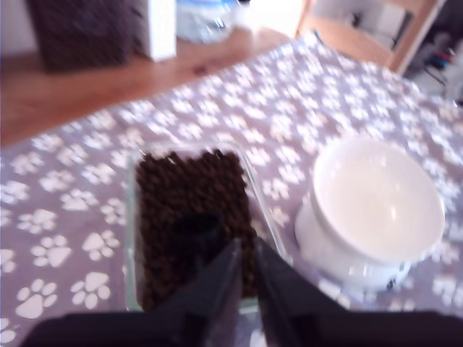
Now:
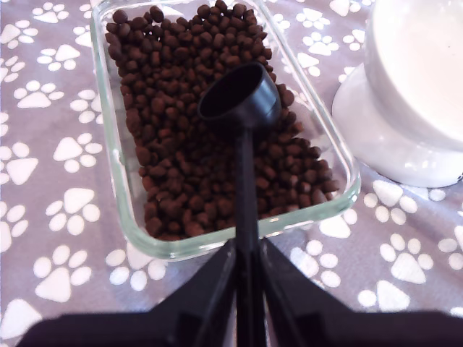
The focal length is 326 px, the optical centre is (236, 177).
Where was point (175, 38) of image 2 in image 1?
[183, 171]
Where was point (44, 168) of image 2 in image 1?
[74, 256]
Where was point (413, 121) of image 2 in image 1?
[340, 241]
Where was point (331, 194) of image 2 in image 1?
hidden
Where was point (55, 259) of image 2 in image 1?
hidden
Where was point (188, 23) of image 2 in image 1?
[194, 162]
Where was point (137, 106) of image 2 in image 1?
[148, 216]
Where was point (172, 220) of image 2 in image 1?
[161, 301]
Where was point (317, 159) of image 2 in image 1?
hidden
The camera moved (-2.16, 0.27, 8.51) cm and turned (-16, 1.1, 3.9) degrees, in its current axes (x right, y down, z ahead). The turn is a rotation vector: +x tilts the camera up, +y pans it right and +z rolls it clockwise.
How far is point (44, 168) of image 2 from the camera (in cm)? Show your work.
Match in image 1: (74, 256)
Lens distortion: small
With the camera's turn undone = (74, 256) rotated by (16, -1.1, -3.9) degrees = (74, 175)
Shift in x = 74 - 44 = 30 px
Pixels from centre = 74 - 236 = -162 px
Depth = (focal length * move right - pixels from centre * move ahead) / shift = (326 * (-2.16) - (-162) * 8.51) / 30 = (-704.16 - (-1378.62)) / 30 = 674.46 / 30 = 22.5 cm
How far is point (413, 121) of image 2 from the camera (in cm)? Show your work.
Match in image 1: (340, 241)
Lens distortion: small
With the camera's turn undone = (340, 241) rotated by (16, -1.1, -3.9) degrees = (333, 142)
Shift in x = 333 - 413 = -80 px
Pixels from centre = 333 - 236 = 97 px
Depth = (focal length * move right - pixels from centre * move ahead) / shift = (326 * (-2.16) - 97 * 8.51) / (-80) = (-704.16 - 825.47) / (-80) = -1529.63 / (-80) = 19.1 cm
